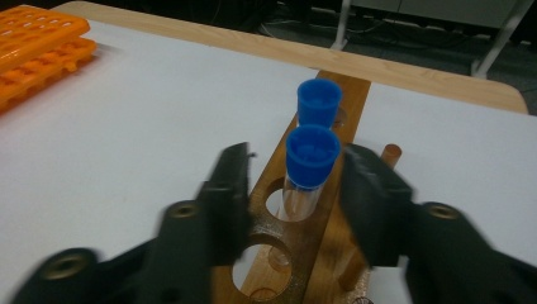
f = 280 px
Operator: the blue cap near (312, 143), width
Reply in plain English.
Robot: Maybe 1.3 centimetres.
Operator: Which of the blue cap near (312, 143) or the orange rack near (43, 48) is the shorter distance from the camera? Reply in plain English.
Robot: Pretty sure it's the blue cap.
